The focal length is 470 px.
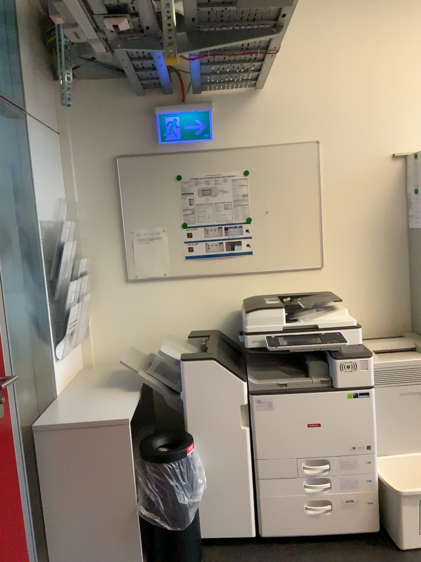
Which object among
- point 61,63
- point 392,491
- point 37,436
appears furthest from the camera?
point 61,63

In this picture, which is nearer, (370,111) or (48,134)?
(48,134)

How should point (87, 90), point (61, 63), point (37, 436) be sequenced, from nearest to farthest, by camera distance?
point (37, 436)
point (61, 63)
point (87, 90)

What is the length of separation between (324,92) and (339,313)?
1301 millimetres

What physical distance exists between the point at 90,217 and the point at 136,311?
636 mm

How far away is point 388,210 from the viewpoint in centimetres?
281

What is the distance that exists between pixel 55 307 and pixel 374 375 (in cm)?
169

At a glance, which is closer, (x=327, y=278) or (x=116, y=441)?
(x=116, y=441)

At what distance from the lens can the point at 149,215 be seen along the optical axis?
110 inches

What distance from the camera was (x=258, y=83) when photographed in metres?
2.57

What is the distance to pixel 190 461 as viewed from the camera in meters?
2.09

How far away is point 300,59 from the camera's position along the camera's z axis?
273 centimetres

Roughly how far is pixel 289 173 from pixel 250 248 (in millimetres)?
500

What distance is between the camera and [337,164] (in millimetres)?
2785

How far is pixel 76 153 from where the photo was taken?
109 inches

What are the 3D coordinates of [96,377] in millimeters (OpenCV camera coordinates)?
(-637, 578, 2631)

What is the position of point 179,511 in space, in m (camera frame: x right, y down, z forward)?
(-0.13, 1.03, 2.04)

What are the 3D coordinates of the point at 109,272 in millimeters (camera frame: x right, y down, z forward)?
(-610, -16, 2850)

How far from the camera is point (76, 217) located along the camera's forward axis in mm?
2791

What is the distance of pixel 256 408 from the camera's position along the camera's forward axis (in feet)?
7.31

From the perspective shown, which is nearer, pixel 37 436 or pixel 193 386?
pixel 37 436

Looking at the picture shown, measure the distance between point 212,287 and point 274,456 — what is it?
1.04 meters

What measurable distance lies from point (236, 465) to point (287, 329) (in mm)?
702
